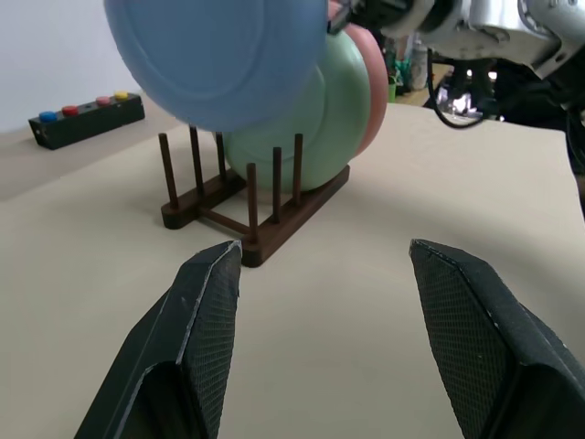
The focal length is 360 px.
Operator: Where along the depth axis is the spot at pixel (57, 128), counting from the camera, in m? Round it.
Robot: Approximately 0.50m.
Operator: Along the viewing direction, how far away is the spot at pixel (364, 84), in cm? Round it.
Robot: Approximately 33cm.
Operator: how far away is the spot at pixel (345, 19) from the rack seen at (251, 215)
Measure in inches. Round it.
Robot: Approximately 7in.
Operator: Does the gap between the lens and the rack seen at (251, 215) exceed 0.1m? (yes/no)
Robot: Yes.
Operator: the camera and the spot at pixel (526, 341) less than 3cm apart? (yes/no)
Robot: No.
